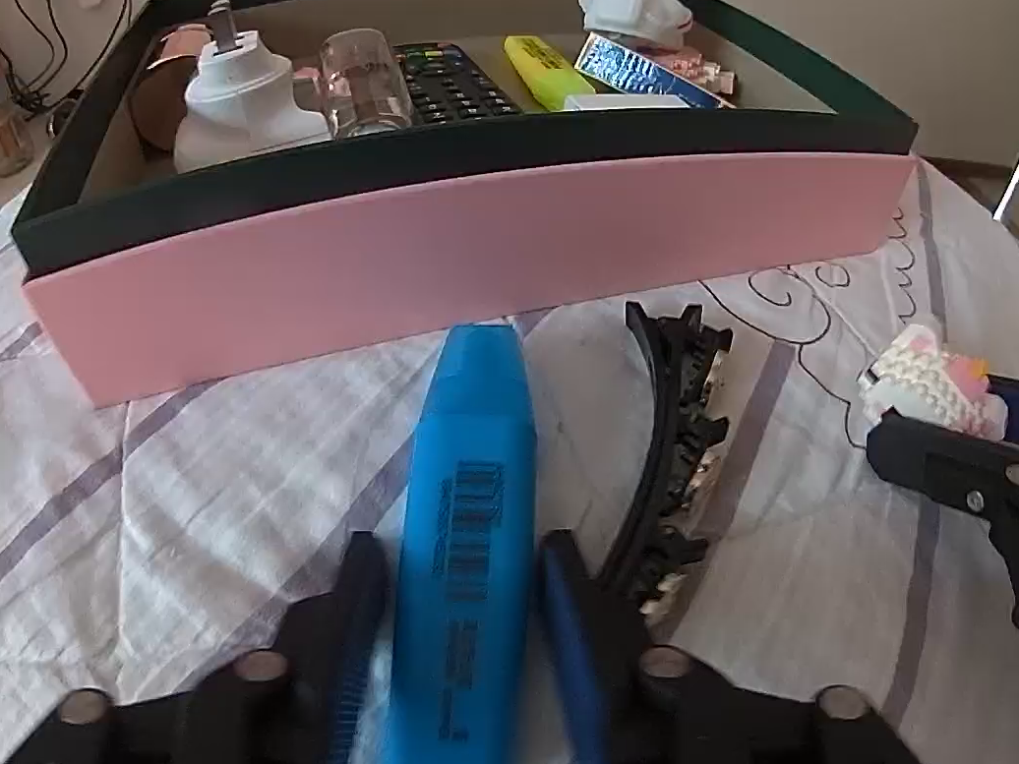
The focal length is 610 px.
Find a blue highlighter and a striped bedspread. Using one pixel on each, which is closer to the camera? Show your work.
Blue highlighter: pixel (465, 535), depth ≈ 10.8 cm
Striped bedspread: pixel (8, 456), depth ≈ 13.1 cm
Compare the depths: 10.8 < 13.1
Closer: blue highlighter
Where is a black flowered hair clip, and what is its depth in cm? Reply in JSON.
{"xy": [677, 437], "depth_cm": 13.1}
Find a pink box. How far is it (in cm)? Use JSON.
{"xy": [470, 240], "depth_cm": 14.4}
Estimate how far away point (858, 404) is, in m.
0.146
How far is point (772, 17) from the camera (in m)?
1.231
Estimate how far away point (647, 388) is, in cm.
15.0
